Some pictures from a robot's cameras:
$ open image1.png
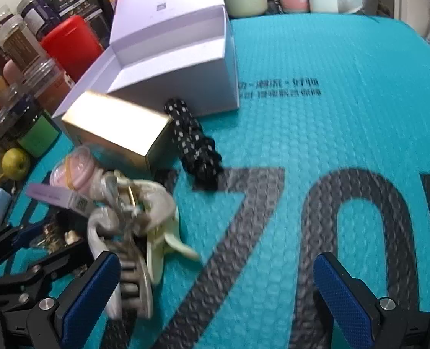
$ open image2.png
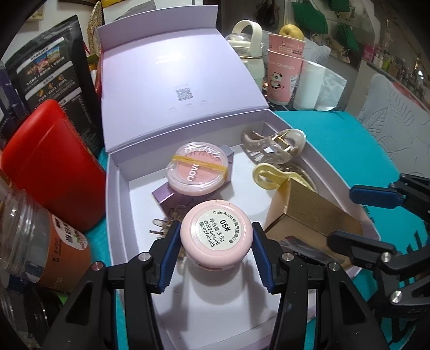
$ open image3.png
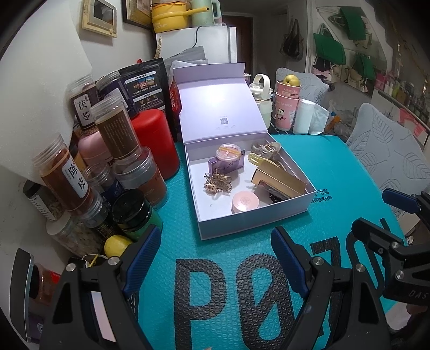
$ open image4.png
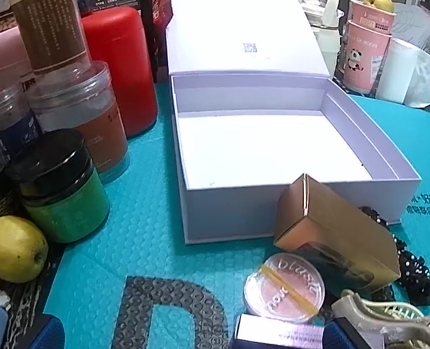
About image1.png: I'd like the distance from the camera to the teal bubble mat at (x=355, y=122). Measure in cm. Roughly 17.7 centimetres.
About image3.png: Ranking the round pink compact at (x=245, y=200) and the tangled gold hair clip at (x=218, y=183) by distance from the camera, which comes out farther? The tangled gold hair clip.
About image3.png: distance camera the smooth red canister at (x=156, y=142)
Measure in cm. Around 31.5 centimetres.
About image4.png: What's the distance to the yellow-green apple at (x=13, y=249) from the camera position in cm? Looks like 19.4 centimetres.
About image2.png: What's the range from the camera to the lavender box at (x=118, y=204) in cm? Looks like 14.9 centimetres.
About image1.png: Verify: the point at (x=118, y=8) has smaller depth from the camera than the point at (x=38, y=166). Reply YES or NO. NO.
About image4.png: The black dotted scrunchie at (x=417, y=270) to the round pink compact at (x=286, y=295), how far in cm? Around 12.7 centimetres.
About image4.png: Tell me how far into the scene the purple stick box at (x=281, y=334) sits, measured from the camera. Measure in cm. Estimated at 14.9 centimetres.
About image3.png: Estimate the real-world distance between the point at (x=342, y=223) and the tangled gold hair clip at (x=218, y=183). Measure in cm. Around 29.0 centimetres.
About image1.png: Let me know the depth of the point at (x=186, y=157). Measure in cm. It's roughly 17.4 centimetres from the lens.
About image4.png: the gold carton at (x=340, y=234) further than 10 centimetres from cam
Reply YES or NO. YES.
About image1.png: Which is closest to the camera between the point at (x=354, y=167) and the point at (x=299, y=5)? The point at (x=354, y=167) is nearer the lens.
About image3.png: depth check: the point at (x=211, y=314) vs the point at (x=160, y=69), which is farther The point at (x=160, y=69), by depth.
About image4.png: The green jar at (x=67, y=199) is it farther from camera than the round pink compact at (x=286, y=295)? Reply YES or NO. YES.
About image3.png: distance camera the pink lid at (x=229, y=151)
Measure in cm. It's 34.2 centimetres away.
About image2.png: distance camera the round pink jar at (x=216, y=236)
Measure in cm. Somewhere near 10.0 centimetres.
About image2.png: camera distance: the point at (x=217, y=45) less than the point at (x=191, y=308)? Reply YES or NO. NO.
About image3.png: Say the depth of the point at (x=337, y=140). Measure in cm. 48.0 centimetres or so.
